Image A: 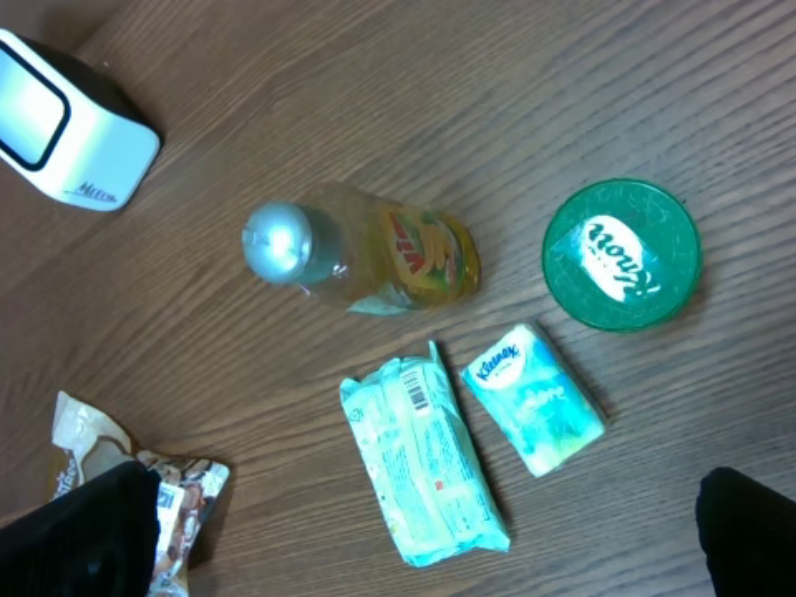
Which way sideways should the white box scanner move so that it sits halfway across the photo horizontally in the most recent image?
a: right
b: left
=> a
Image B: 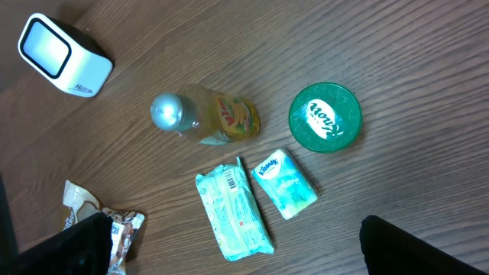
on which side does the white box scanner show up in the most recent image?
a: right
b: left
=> b
